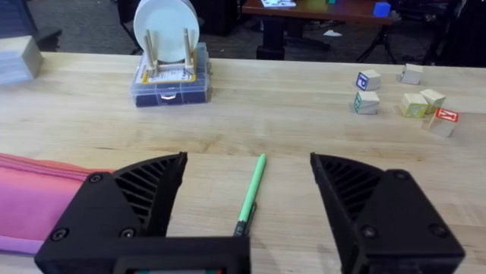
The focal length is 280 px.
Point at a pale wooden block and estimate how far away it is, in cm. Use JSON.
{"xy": [414, 105], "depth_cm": 45.9}
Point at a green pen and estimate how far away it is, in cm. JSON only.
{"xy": [247, 208], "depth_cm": 32.7}
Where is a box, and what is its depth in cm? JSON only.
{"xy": [165, 93], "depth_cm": 48.0}
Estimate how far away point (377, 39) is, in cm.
223.8
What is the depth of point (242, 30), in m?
3.251
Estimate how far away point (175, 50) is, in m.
0.524
